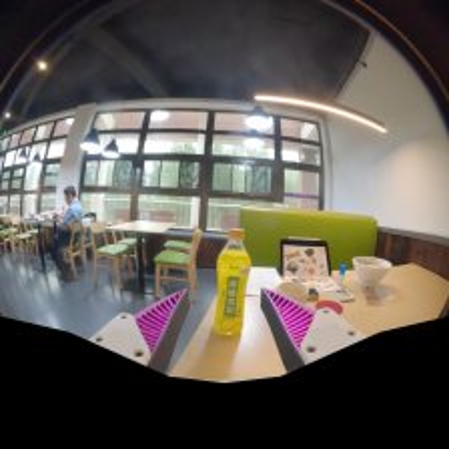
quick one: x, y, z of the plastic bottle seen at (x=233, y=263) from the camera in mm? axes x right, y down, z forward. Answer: (13, 68, 295)
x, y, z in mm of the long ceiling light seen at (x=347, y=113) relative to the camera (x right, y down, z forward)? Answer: (932, -841, 860)
